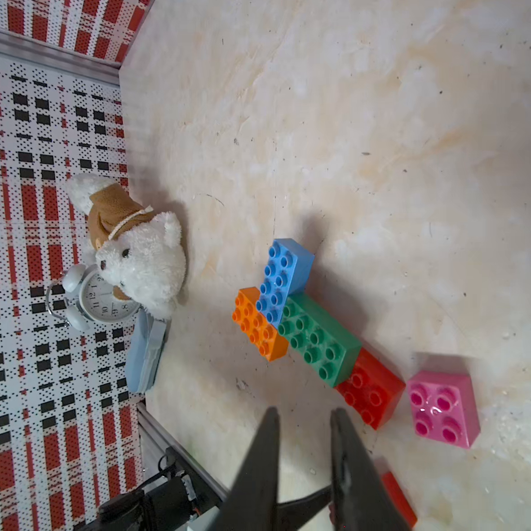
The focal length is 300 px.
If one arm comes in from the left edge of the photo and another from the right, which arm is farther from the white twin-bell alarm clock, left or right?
right

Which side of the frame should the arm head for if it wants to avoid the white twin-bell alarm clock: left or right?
right

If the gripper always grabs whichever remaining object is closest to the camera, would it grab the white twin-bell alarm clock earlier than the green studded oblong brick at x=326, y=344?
no

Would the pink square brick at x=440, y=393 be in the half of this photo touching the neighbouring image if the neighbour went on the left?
no

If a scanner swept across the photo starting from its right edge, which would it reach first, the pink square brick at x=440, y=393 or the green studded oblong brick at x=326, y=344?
the pink square brick

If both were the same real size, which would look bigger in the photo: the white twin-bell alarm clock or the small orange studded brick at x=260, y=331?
the small orange studded brick

